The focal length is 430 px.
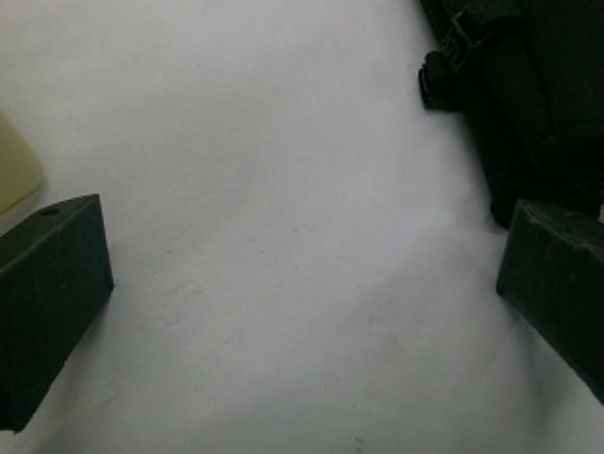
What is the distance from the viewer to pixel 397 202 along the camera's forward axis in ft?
0.357

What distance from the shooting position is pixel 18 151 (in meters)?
0.105

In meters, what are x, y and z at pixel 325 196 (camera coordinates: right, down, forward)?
(0.006, -0.008, 0.108)

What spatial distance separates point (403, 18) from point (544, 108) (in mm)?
68

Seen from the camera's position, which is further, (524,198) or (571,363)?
(524,198)

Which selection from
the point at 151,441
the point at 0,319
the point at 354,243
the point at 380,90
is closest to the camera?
the point at 0,319

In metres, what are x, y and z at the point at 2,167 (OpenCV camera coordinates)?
(-0.076, -0.015, 0.103)

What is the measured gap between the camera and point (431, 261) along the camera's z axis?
4.05 inches

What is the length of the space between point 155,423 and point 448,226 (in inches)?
3.16

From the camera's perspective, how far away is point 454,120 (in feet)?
0.399

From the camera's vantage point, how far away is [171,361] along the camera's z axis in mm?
89

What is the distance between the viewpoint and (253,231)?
10.2 cm

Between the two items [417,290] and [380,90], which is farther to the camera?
[380,90]

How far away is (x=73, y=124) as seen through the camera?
0.363 ft

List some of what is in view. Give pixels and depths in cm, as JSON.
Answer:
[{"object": "black gloves", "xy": [587, 100], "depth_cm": 8.5}]

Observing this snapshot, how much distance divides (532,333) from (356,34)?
9.7cm

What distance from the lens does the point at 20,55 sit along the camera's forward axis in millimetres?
119

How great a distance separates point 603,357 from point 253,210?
0.240 feet
